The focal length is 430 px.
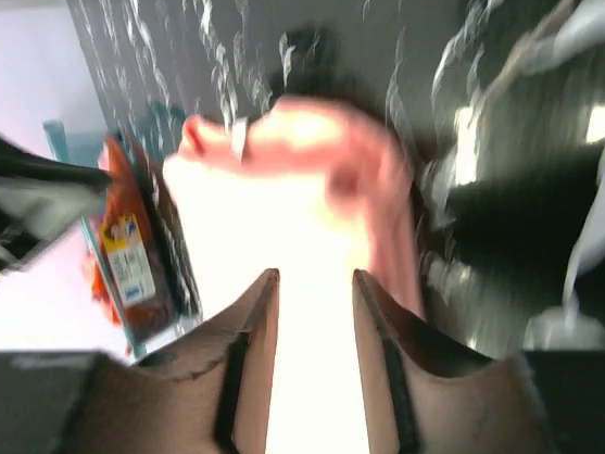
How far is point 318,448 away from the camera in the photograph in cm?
24.9

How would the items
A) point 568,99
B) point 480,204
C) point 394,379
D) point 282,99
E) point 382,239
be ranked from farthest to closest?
point 282,99
point 382,239
point 480,204
point 568,99
point 394,379

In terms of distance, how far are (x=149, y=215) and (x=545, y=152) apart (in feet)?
1.912

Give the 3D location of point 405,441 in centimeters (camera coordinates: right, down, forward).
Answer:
(1.5, 3.1, 6.2)

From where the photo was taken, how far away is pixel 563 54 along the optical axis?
0.085 metres

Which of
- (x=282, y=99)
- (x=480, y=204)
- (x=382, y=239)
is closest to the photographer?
(x=480, y=204)

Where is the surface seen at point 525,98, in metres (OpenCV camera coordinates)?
(0.051, -0.030, 0.095)

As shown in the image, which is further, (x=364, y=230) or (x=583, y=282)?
(x=364, y=230)

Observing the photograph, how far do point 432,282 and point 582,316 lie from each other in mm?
50

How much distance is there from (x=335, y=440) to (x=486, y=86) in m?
0.199

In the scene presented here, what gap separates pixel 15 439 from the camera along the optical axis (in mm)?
31

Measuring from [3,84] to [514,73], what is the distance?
0.767m

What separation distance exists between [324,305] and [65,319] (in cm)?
77.3

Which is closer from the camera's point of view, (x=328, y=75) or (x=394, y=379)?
(x=394, y=379)

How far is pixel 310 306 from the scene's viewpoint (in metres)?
0.199

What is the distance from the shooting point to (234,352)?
0.252 ft

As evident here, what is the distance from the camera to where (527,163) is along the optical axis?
100 mm

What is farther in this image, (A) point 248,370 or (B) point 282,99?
(B) point 282,99

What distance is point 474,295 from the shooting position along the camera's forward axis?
13.0 cm

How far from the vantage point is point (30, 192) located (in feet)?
0.970

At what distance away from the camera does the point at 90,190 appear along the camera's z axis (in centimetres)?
29.4

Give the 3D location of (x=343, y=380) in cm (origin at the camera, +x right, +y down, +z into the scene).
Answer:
(2.0, 7.2, 20.1)

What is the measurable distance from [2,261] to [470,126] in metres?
0.333
